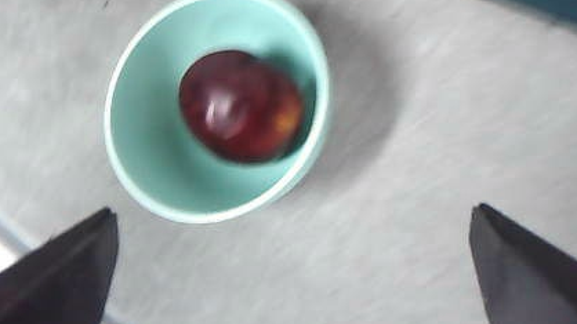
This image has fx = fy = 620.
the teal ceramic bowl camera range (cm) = 34
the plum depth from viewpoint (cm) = 30
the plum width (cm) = 6
